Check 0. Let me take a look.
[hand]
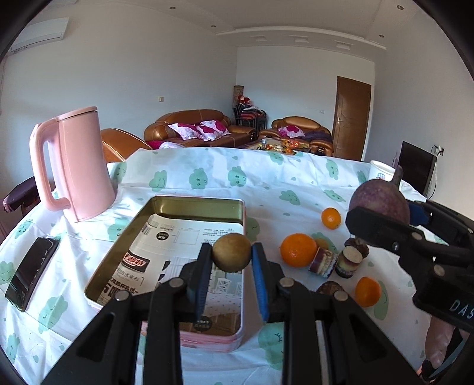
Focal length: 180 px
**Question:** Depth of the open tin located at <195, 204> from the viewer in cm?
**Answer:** ~27.7 cm

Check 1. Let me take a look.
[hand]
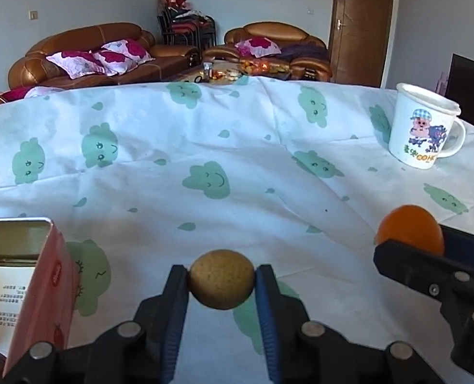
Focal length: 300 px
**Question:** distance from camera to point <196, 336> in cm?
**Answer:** ~15.1 cm

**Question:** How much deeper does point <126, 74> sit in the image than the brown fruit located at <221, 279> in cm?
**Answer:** ~220.2 cm

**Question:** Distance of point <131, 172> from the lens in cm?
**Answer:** ~28.5 cm

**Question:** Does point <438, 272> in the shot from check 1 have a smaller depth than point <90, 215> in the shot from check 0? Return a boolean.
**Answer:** true

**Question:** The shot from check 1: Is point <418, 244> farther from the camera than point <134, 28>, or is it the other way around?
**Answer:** point <134, 28>

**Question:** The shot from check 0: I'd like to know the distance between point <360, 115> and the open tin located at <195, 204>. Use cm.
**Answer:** ~471.7 cm

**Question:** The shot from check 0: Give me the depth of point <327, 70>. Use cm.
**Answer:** ~297.6 cm

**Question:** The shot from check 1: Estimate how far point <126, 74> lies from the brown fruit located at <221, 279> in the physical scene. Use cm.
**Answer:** ~262.9 cm

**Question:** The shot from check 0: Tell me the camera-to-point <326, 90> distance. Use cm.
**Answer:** ~323.6 cm

